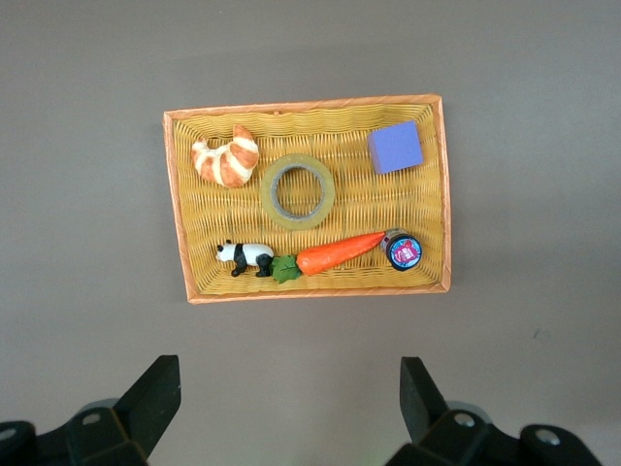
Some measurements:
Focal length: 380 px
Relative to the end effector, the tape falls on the left.
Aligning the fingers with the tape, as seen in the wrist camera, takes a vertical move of 54 mm up.
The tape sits 564 mm from the camera.
